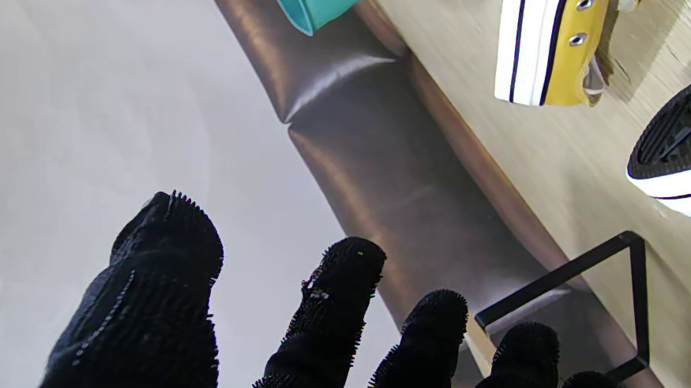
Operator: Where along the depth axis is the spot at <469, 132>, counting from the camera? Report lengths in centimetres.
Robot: 60.8
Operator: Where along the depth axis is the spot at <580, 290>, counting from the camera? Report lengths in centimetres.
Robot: 49.7
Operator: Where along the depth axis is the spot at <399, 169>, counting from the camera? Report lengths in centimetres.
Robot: 61.6
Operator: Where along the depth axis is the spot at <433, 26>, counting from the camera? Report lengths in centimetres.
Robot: 54.3
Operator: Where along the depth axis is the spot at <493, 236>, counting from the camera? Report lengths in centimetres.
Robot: 54.9
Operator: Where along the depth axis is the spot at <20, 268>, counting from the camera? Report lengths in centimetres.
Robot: 61.4
